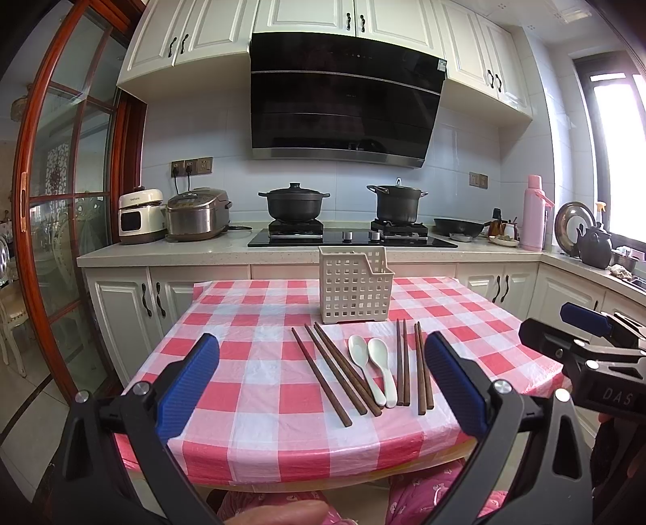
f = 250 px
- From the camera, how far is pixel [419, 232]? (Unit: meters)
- Roughly 1.021 meters.
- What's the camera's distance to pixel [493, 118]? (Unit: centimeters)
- Roughly 116.0 centimeters.
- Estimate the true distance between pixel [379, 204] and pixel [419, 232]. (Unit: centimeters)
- Looks like 21.6 centimeters.
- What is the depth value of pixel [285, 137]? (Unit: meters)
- Estimated at 1.070 meters.
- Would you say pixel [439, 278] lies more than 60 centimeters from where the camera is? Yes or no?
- yes
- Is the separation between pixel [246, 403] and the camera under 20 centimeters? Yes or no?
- no
